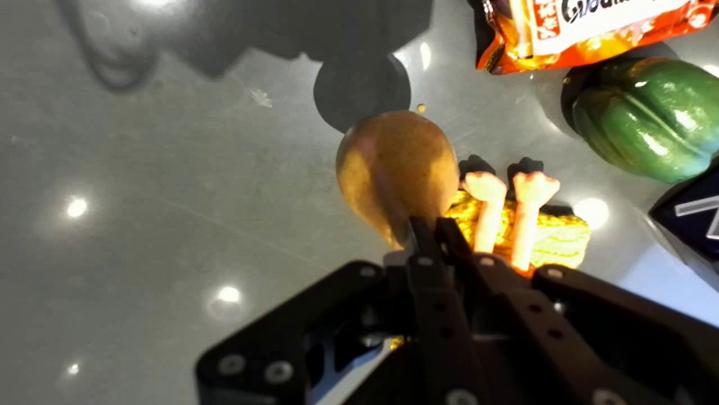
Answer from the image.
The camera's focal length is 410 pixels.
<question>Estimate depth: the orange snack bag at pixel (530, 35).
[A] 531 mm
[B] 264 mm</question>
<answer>[B] 264 mm</answer>
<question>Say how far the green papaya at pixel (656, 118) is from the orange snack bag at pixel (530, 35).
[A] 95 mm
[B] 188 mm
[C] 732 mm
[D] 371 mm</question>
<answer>[A] 95 mm</answer>
